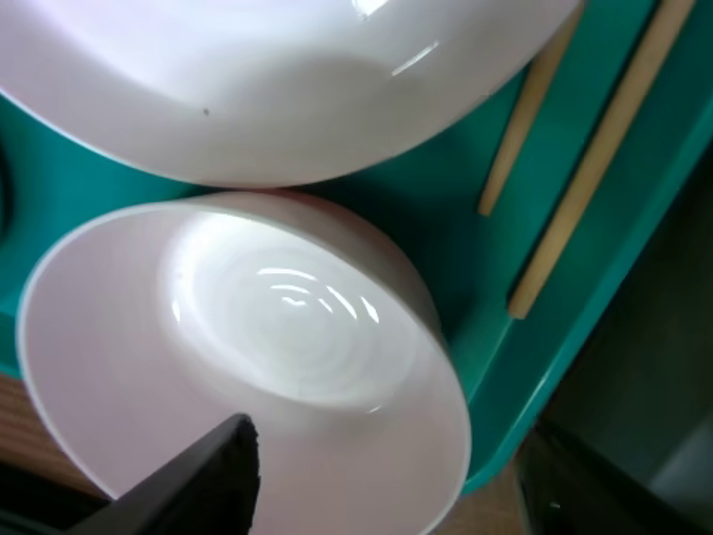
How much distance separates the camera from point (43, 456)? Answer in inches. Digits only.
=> 9.4
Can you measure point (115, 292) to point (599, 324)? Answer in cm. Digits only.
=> 14.5
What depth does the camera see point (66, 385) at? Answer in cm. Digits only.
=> 14.4
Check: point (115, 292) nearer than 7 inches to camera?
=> Yes.
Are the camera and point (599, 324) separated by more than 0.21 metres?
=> No.
